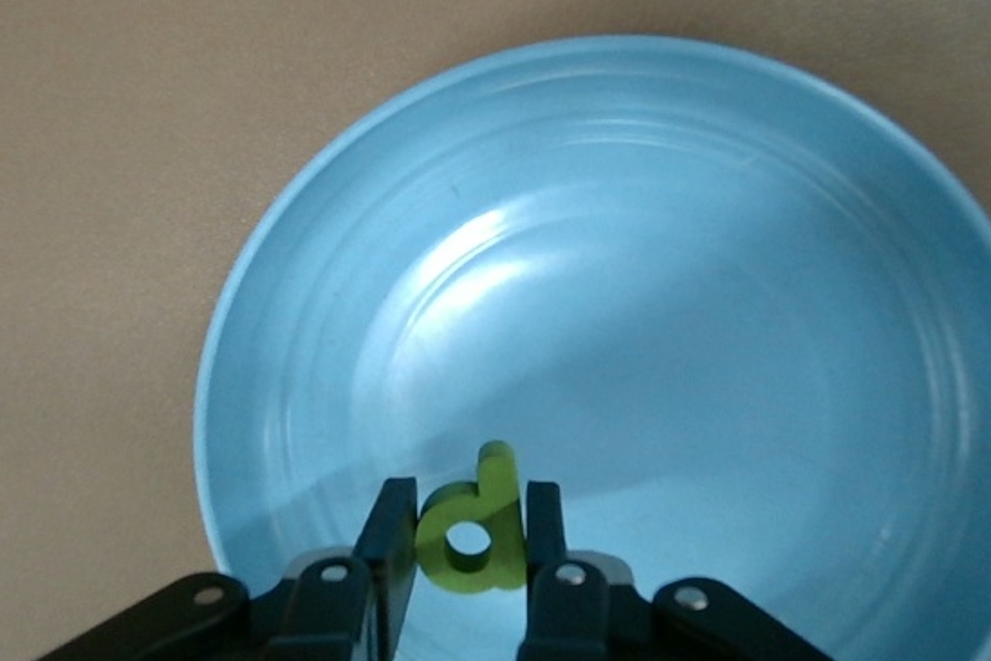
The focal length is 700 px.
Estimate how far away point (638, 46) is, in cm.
14.6
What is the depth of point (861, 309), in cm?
17.1
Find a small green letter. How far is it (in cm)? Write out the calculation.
Location: (490, 501)
Endpoints: (418, 523), (521, 513)
Size in the image = sqrt((521 - 418)^2 + (523 - 513)^2) = 103 px
True size: about 2.2 cm
Distance = focal length * true size / size in the image = 700 * 2.2 / 103 = 15.0 cm
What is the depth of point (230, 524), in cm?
17.5
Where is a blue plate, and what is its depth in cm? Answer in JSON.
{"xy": [657, 264], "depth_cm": 17.6}
